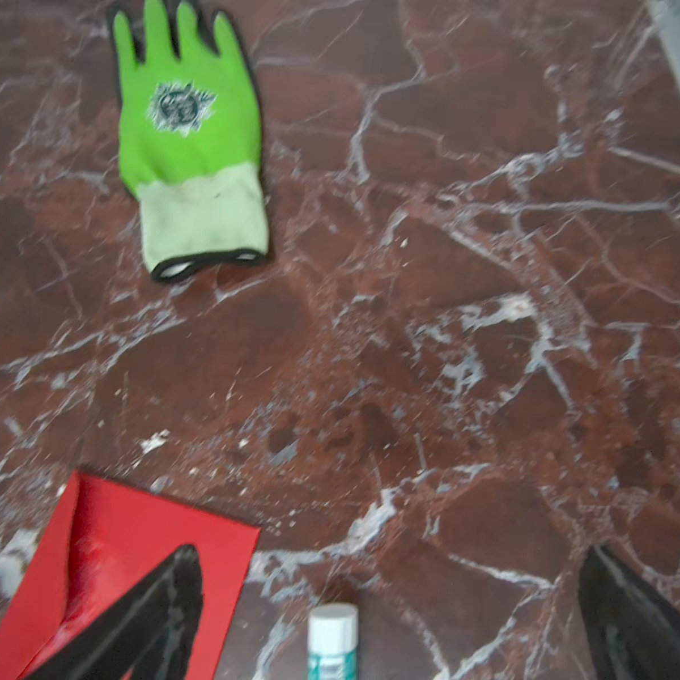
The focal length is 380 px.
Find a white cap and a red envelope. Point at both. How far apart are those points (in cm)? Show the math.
White cap: at (334, 619), depth ≈ 18.3 cm
Red envelope: at (115, 530), depth ≈ 20.7 cm
Gap across the image ≈ 12.5 cm
Depth gap = 20.7 - 18.3 = 2.4 cm
Distance = √(gap across the image² + depth gap²) = √(12.5² + 2.4²) = 12.7 cm
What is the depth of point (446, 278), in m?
0.263
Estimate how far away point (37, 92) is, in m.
0.295
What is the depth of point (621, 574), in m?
0.081
